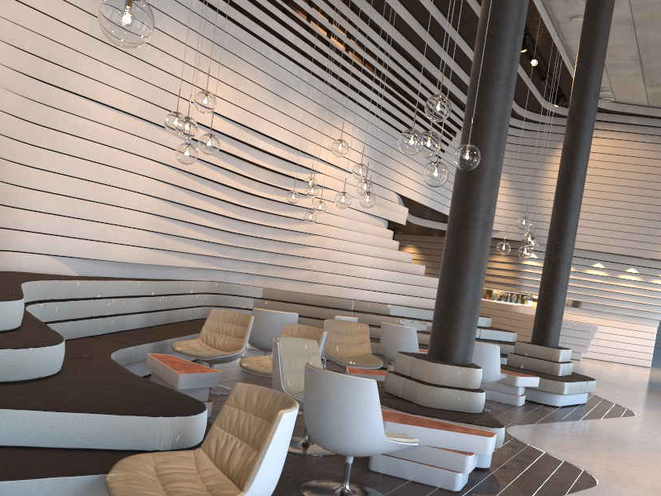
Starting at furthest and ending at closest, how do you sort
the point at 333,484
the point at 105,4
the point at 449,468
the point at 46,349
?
the point at 449,468
the point at 333,484
the point at 46,349
the point at 105,4

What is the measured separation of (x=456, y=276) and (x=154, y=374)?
265cm

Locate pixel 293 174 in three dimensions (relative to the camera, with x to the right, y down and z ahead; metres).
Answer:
(-0.52, -1.02, 10.08)

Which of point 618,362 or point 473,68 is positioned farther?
point 618,362

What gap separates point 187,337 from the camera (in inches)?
309

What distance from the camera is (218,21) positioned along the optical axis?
26.6 ft

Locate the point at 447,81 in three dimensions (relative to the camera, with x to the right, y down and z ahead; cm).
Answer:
(232, -328, 1433)

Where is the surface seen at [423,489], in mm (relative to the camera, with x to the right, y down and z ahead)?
(601, 1565, 4486)

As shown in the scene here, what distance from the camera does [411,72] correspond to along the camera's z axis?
43.2 feet

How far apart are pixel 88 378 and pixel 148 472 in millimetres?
1026

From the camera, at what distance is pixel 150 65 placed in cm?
726

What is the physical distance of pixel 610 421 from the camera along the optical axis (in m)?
8.32

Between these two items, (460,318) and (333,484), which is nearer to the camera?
(333,484)

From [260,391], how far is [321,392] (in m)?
0.87

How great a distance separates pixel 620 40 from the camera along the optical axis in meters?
13.0

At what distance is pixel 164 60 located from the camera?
7.42m

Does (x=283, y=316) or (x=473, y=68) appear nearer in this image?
(x=473, y=68)

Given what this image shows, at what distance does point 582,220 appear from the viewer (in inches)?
678

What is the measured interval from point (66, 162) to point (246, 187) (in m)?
3.25

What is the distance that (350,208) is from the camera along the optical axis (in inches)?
453

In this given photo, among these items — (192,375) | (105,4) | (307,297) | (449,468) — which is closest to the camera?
(105,4)

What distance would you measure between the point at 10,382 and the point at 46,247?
10.3ft

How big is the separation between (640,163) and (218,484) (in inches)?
645
